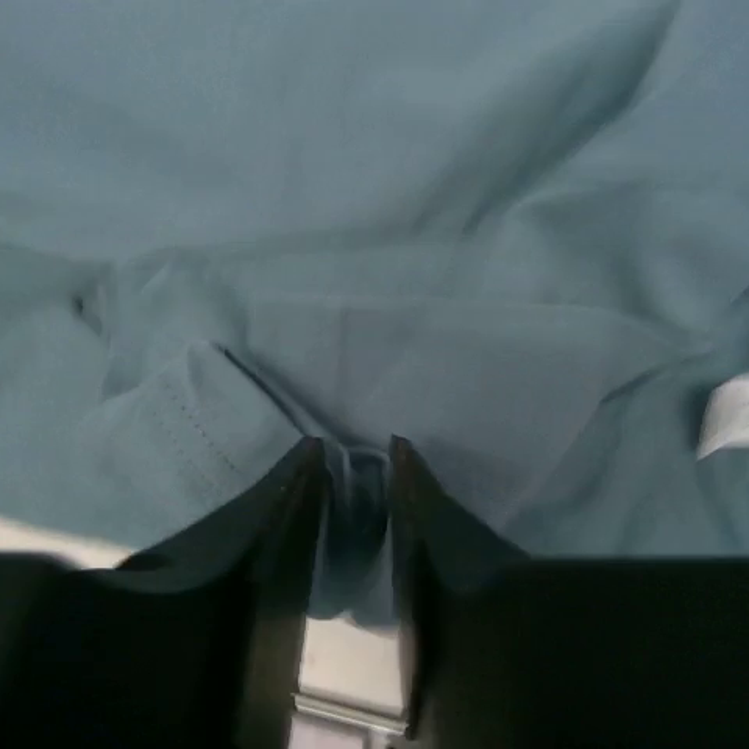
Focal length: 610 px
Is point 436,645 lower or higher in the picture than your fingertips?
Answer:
Lower.
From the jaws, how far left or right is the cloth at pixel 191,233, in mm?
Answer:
67 mm to the left.
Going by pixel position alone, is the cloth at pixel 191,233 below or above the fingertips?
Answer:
Above.
